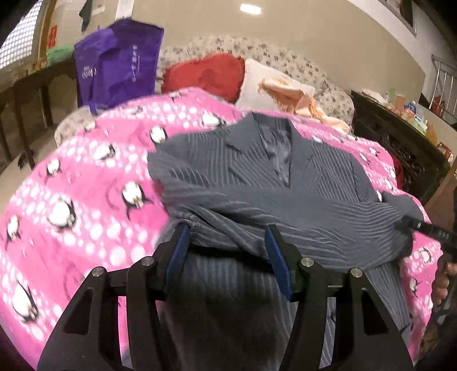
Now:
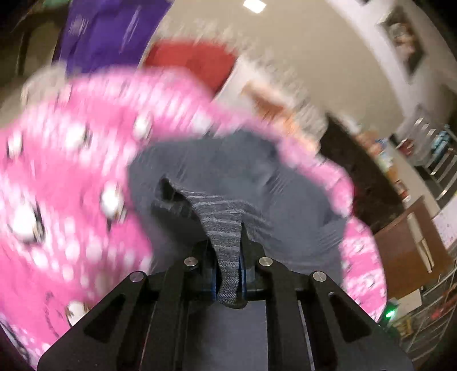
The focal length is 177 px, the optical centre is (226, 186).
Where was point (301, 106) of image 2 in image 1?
[323, 90]
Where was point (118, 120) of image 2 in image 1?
[136, 132]
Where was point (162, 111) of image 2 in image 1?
[175, 116]
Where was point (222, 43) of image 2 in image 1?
[227, 52]
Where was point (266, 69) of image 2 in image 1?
[276, 64]
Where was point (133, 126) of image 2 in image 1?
[150, 133]
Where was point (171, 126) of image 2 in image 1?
[184, 125]
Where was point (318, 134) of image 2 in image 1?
[348, 113]
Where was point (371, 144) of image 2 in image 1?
[401, 111]
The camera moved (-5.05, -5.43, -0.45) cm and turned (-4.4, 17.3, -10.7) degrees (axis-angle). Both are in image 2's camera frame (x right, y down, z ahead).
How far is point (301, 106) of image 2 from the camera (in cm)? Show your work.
Same point in image 1: (323, 90)
Lens distortion: too large to triangulate
Depth ≈ 96.0 cm
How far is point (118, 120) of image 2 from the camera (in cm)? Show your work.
Same point in image 1: (136, 132)
Lens distortion: too large to triangulate
Depth ≈ 22.7 cm
